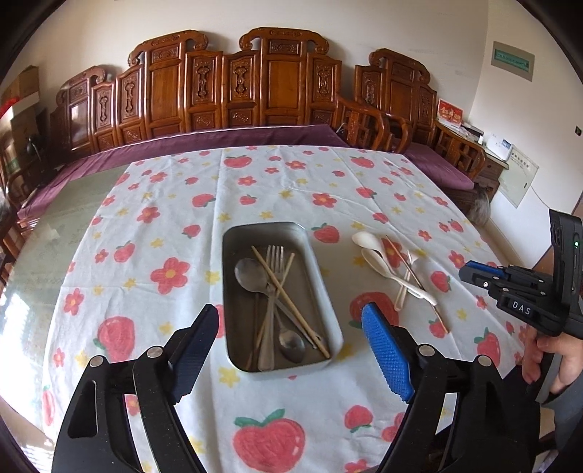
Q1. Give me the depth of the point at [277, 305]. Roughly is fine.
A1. ~300 mm

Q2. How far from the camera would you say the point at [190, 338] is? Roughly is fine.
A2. ~81 mm

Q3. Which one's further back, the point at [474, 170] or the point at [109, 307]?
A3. The point at [474, 170]

